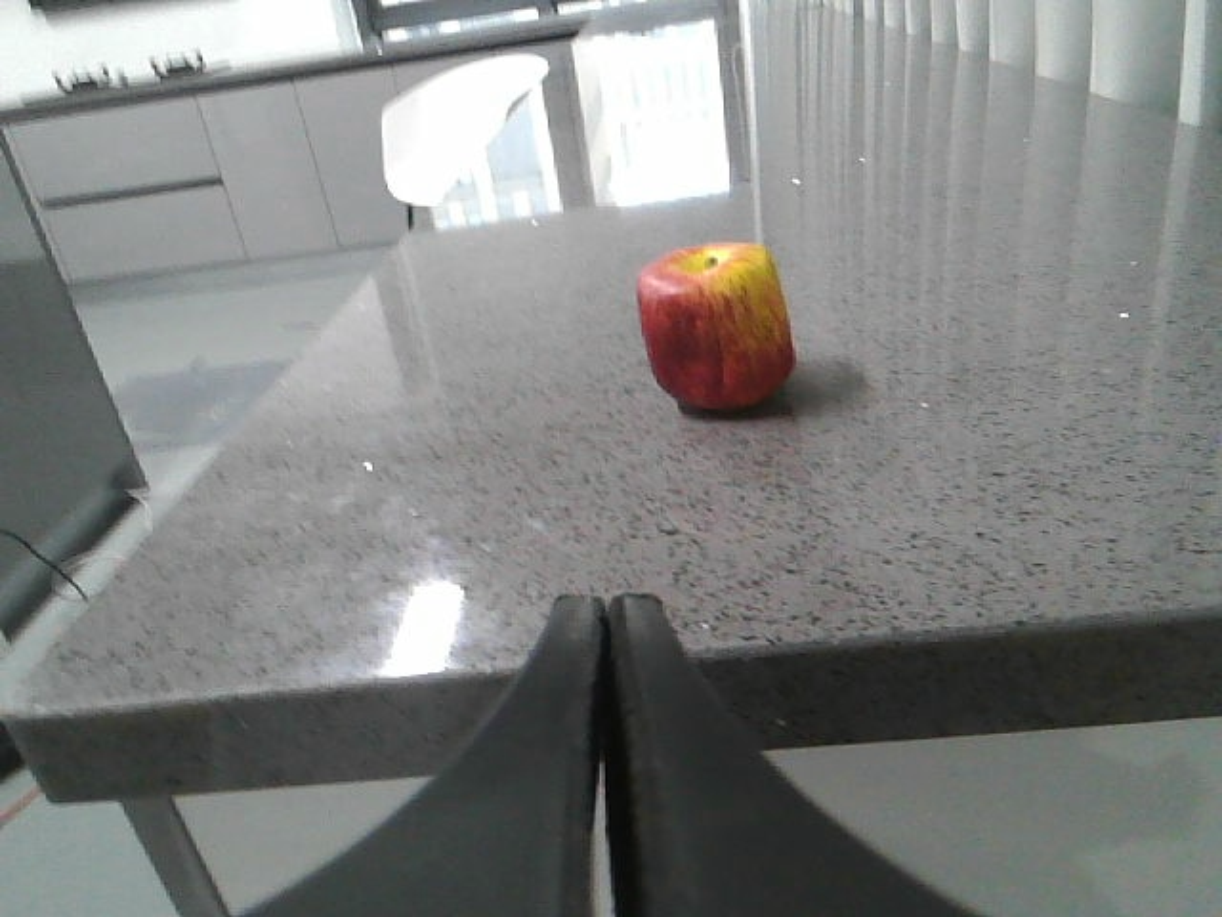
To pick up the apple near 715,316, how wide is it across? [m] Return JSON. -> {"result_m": 0.062}
